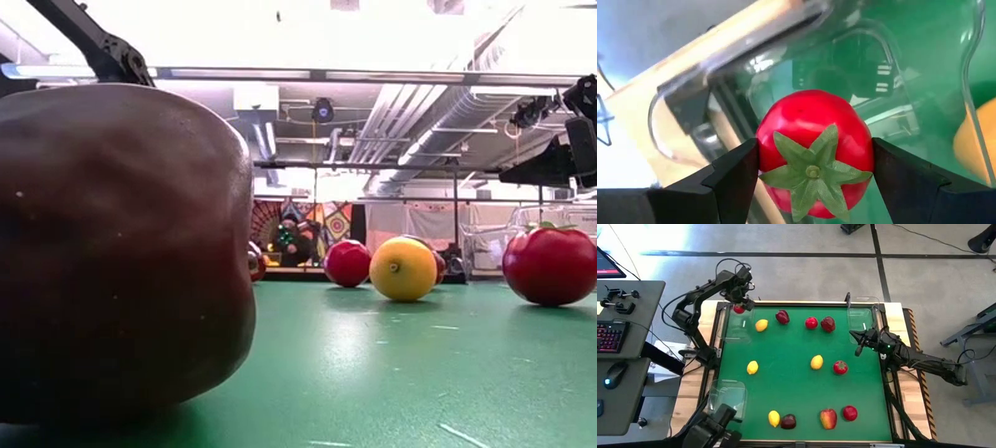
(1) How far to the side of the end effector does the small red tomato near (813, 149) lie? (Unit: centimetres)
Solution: left by 0.4 centimeters
